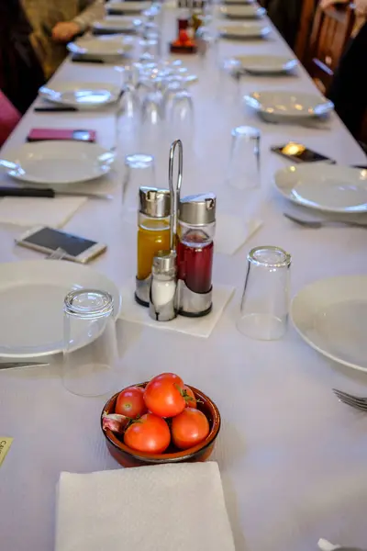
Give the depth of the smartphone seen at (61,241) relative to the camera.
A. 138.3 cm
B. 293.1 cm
A
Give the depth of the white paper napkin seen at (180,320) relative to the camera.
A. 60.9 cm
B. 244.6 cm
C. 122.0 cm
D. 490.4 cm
C
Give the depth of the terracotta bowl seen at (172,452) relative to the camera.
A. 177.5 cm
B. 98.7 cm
B
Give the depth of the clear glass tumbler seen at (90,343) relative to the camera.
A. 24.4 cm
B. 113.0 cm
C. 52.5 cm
B
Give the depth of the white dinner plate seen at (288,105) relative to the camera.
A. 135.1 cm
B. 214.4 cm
B
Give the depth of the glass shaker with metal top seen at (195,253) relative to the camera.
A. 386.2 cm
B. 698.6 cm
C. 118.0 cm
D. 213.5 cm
C
